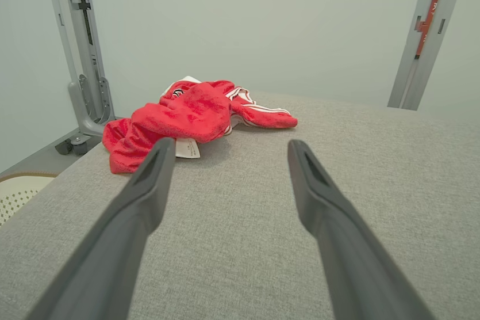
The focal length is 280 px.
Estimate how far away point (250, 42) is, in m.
0.836
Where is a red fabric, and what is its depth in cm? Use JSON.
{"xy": [198, 111], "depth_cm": 35.6}
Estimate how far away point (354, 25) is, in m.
0.733
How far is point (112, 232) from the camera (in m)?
0.065
